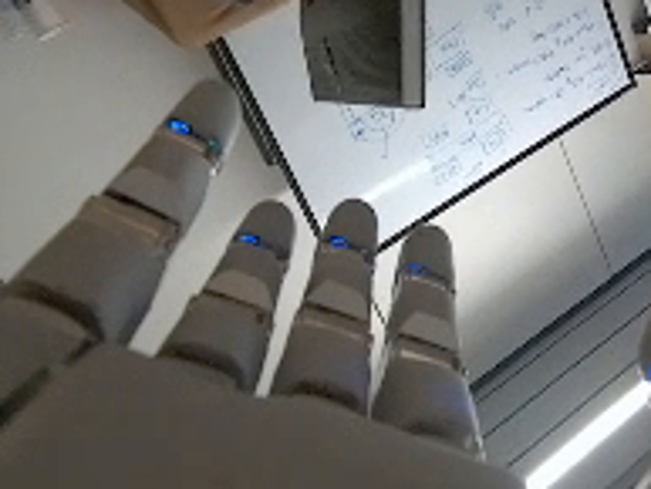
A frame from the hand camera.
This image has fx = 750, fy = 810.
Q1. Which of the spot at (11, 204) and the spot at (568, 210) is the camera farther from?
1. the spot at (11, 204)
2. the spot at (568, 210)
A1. 2

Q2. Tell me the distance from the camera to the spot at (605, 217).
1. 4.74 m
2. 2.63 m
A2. 2

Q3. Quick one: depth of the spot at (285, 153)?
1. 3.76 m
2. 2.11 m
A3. 2

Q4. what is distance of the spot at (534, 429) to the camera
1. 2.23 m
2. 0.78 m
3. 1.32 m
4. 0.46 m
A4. 1

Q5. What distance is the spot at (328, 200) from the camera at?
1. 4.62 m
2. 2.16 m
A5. 2

